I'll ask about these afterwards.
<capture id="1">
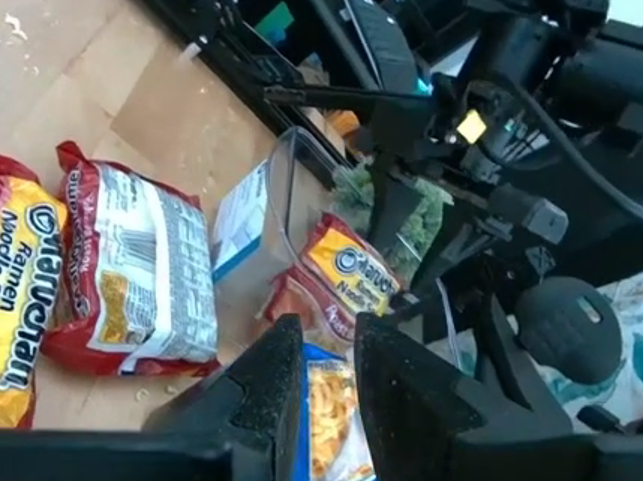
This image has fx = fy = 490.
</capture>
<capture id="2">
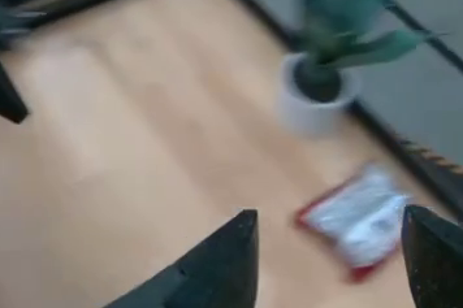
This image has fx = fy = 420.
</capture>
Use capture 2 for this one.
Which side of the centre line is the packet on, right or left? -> Right.
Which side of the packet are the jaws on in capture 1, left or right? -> Right.
